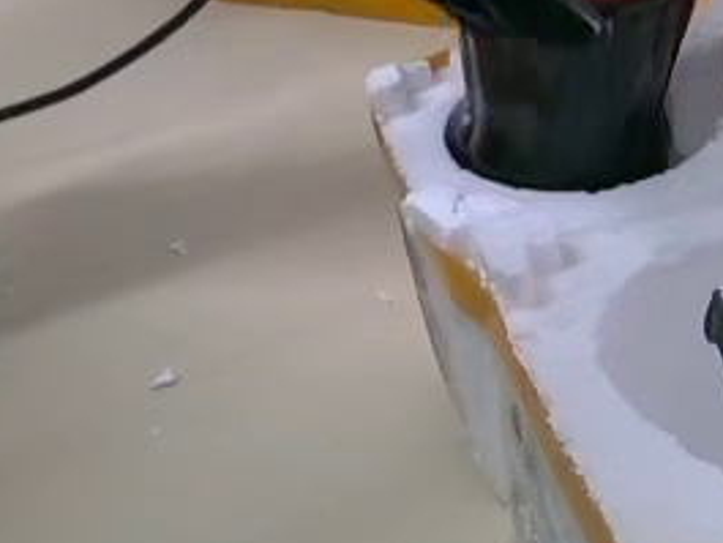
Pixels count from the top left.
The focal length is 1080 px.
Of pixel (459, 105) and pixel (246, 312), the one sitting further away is pixel (246, 312).
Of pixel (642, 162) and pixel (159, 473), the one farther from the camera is pixel (159, 473).
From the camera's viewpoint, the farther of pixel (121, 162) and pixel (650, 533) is pixel (121, 162).
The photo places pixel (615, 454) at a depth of 0.204 m.
